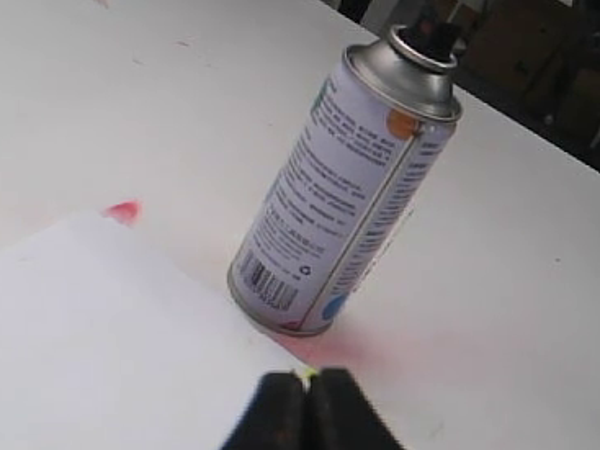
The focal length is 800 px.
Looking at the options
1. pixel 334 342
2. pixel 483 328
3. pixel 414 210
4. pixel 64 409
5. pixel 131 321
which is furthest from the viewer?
pixel 414 210

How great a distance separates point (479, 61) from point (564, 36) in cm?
36.6

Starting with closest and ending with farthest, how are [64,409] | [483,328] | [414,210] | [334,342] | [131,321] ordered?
[64,409] → [131,321] → [334,342] → [483,328] → [414,210]

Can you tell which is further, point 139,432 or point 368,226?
point 368,226

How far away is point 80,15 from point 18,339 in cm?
32.5

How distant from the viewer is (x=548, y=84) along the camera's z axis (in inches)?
141.25

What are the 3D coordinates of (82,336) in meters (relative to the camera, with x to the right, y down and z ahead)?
(-0.091, 0.046, 0.335)

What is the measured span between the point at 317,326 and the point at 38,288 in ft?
0.436

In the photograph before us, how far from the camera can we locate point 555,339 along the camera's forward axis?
1.652 feet

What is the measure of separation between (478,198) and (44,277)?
36.7 centimetres

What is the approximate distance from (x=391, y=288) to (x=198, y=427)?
18.0 centimetres

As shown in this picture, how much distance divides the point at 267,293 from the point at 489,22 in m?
3.420

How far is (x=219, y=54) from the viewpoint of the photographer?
62.8cm

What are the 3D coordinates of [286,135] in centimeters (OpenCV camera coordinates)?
(-0.9, -6.3, 56.9)

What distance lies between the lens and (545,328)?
50.8 cm

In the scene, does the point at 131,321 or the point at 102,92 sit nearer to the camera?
the point at 131,321

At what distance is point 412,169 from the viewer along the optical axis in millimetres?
339

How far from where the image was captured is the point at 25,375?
30.8 centimetres

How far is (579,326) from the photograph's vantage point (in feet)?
1.738

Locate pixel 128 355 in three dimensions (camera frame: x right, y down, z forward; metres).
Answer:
(-0.072, 0.055, 0.336)

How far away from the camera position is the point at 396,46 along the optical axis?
0.308 m

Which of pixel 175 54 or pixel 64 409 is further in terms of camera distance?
pixel 175 54

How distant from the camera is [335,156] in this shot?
0.333 meters
